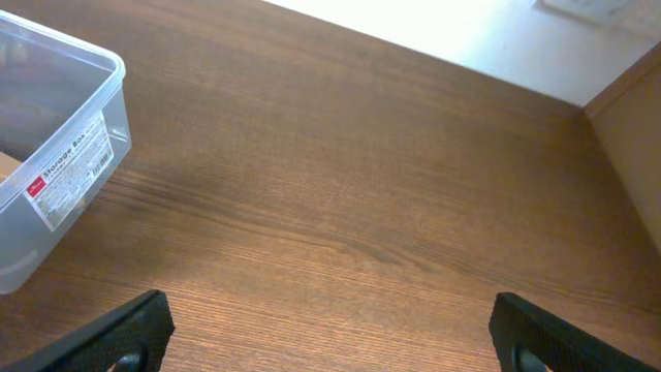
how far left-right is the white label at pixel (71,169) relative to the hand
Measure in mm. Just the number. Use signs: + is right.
-188

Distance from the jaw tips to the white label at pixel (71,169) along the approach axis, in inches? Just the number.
6.0

